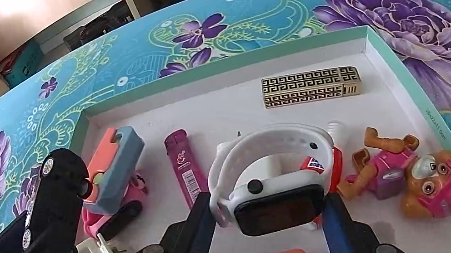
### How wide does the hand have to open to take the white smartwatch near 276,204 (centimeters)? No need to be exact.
5 cm.

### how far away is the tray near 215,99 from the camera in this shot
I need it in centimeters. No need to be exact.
25 cm.

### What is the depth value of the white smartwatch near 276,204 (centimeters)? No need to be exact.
10 cm.

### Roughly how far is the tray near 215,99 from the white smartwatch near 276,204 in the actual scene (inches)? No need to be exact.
6 in.

